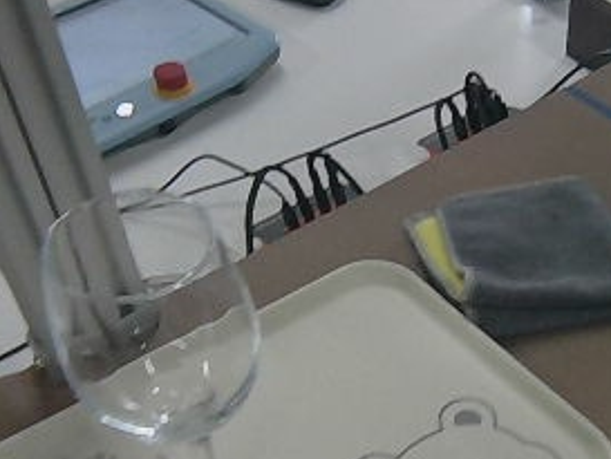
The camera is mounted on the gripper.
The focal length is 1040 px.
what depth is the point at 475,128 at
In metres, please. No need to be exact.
0.91 metres
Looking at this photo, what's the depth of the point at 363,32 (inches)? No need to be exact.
46 inches
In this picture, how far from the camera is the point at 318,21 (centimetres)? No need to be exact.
119 centimetres
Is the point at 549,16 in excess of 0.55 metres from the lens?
yes
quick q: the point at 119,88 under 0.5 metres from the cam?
no
